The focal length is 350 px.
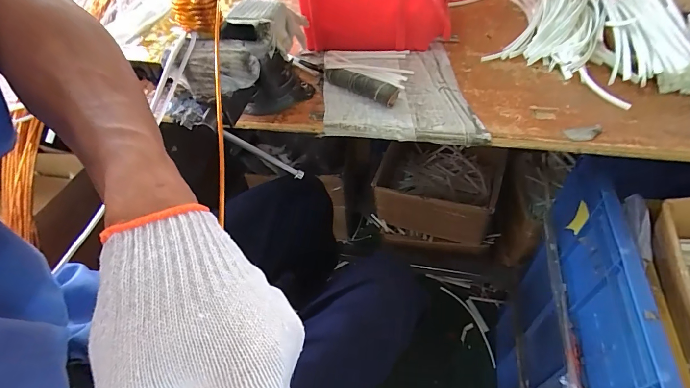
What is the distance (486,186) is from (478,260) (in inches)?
9.38

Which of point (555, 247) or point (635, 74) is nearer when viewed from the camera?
point (635, 74)

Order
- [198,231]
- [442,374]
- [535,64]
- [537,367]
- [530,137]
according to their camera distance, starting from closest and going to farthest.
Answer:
[198,231] < [530,137] < [535,64] < [537,367] < [442,374]

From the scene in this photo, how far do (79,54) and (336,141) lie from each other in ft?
2.631

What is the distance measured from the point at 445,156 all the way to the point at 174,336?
109.1 centimetres

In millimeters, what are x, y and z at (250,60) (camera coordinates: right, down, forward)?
(-101, -143, 375)

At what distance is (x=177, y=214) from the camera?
0.552ft

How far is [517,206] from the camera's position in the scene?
0.950 meters

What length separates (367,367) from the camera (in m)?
0.496

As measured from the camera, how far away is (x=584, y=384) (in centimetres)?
49.7

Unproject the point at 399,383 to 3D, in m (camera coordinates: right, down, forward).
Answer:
(0.149, 0.516, 0.958)

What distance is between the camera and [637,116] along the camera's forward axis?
0.450 metres

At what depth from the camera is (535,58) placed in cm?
53.7

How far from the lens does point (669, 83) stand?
0.473 m

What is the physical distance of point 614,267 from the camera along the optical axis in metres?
0.448

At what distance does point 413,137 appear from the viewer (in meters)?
0.462

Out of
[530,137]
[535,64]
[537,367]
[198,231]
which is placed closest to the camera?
[198,231]

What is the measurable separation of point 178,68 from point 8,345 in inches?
11.36

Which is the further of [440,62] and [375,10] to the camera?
[440,62]

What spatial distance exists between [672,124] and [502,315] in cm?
72.0

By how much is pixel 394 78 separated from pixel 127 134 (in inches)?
15.96

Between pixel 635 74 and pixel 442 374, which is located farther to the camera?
pixel 442 374

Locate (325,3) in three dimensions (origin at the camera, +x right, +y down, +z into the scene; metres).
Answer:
(-0.032, -0.310, 0.572)
